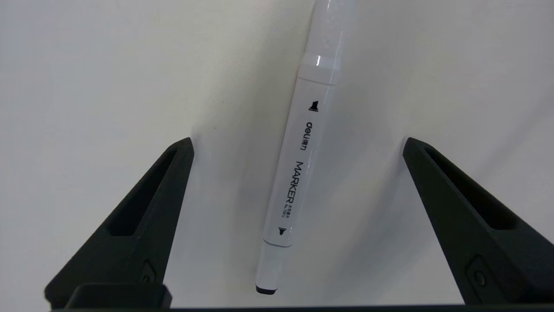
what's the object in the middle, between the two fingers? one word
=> Marker
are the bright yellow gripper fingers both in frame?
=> Both in frame, but they're black.
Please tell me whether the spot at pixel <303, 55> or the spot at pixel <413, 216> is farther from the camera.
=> The spot at pixel <413, 216>.
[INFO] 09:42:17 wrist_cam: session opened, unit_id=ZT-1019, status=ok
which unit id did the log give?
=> ZT-1019
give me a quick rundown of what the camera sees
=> A white Deli marker with black printing lies on a plain pale surface, between two dark gripper fingers. It's tilted slightly, with its top end running out of the frame. Nothing else is on the surface.
